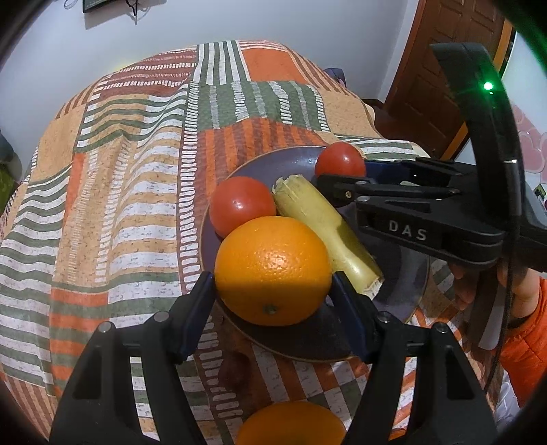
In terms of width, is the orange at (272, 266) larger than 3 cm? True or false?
true
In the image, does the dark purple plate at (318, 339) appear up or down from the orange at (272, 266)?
down
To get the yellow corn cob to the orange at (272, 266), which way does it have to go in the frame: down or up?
down
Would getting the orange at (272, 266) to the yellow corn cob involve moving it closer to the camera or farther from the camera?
farther
